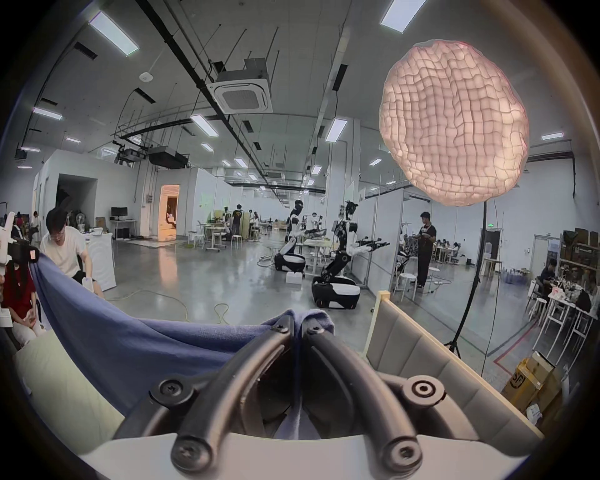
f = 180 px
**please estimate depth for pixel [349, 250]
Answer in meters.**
2.32

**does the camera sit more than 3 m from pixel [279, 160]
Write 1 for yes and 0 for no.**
1

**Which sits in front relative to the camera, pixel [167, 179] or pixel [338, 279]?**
pixel [338, 279]

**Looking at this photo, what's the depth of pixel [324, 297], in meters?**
2.35

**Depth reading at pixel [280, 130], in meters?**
5.72

